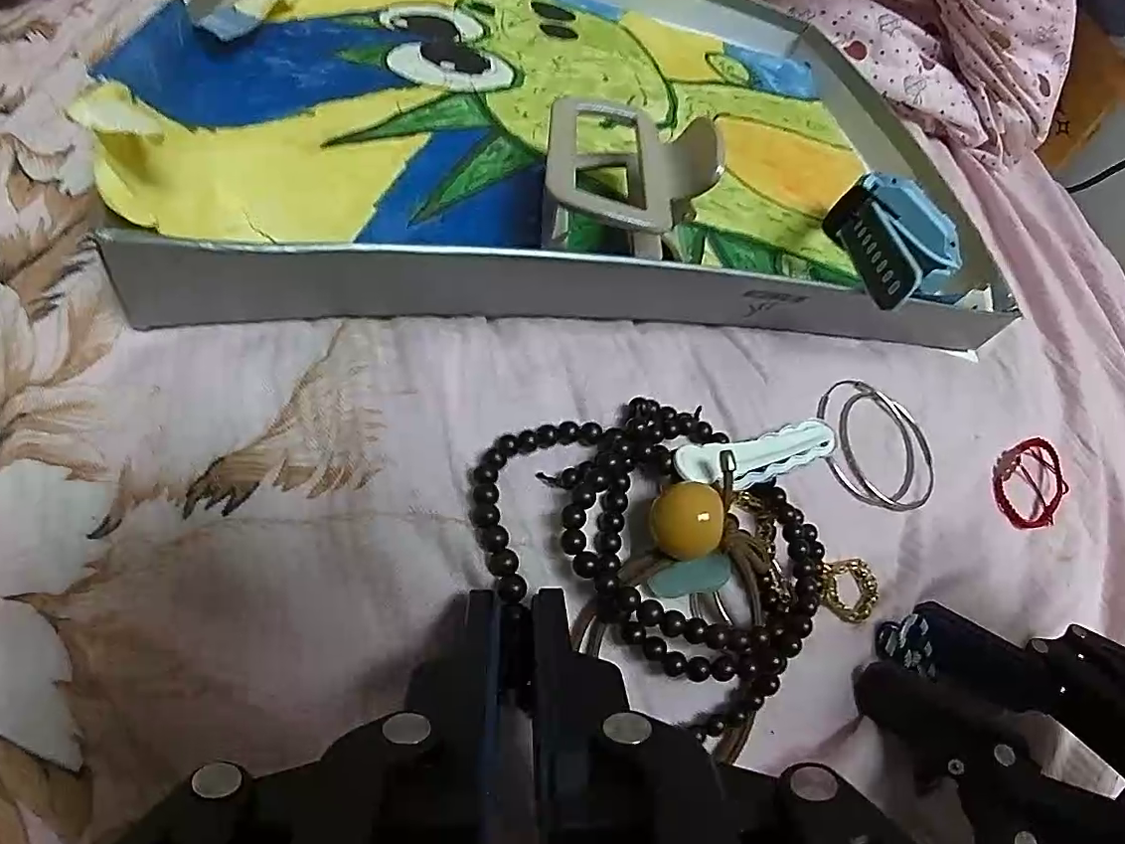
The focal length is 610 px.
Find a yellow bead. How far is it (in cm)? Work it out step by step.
Pixel: (688, 516)
Endpoints: (686, 481), (686, 560)
Span in pixels = 560 - 481 = 79 px
Actual span ≈ 1.8 cm
Distance = focal length · actual span / span in pixels = 610 · 1.8 / 79 = 13.9 cm
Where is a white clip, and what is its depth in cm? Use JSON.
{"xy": [787, 448], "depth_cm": 15.8}
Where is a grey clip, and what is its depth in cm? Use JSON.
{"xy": [665, 174], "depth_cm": 16.3}
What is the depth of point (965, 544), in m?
0.172
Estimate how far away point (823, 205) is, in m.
0.238
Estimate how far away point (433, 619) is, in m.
0.122
